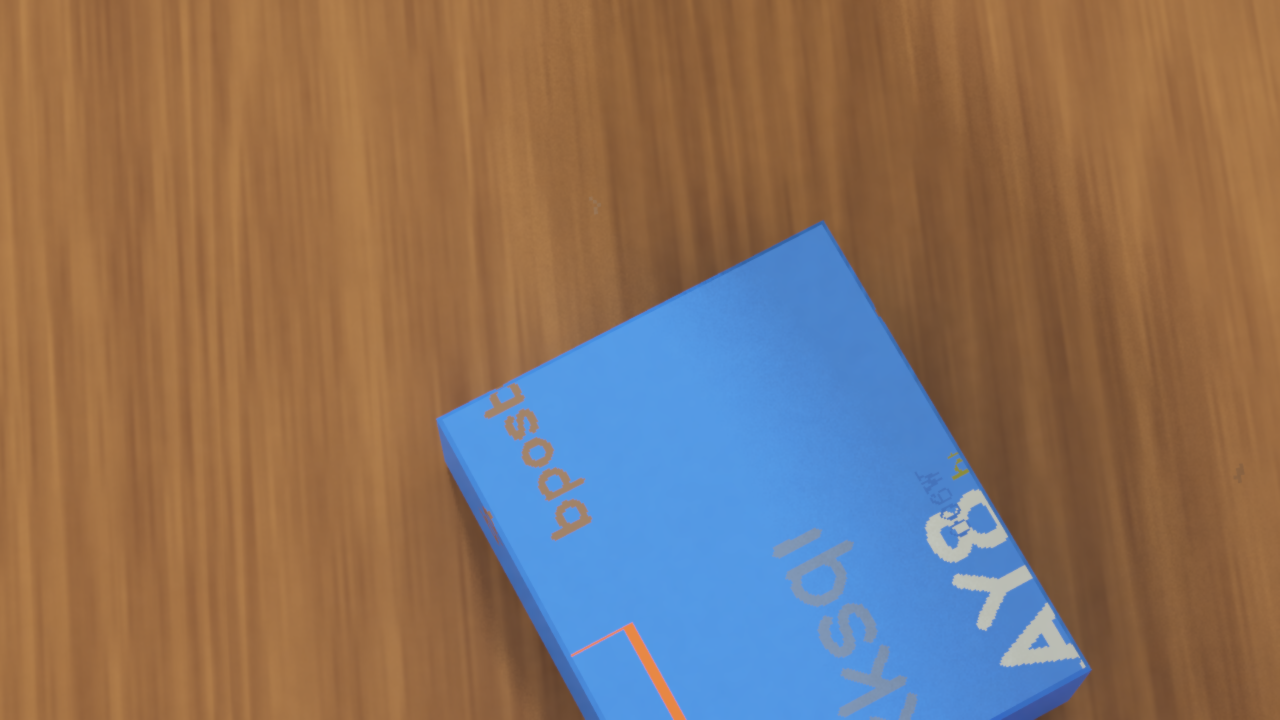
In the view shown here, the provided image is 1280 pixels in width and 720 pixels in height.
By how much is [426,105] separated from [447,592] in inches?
3.56

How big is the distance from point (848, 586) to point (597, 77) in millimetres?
113

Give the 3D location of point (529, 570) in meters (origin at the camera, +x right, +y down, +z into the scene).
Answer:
(-0.018, 0.034, 0.484)

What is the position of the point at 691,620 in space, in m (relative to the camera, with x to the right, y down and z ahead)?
(0.008, 0.042, 0.482)

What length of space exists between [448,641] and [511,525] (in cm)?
3.3

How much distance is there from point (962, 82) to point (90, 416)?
16.7 centimetres

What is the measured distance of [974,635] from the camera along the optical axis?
48.1cm

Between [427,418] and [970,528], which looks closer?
[970,528]

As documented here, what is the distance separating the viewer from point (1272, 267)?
53.0 cm

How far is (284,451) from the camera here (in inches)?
20.41

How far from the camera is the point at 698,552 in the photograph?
19.09 inches

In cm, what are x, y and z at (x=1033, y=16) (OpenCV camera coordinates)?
(7.2, -6.3, 54.4)

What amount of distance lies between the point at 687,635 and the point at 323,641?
6.8 centimetres

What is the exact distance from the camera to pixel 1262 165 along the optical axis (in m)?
0.54

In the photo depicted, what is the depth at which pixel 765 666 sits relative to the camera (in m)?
0.48

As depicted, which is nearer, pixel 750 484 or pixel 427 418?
pixel 750 484

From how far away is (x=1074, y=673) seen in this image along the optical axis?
0.48m

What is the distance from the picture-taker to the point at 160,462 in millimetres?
518

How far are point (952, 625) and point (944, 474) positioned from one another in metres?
0.03

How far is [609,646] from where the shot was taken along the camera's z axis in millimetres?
480
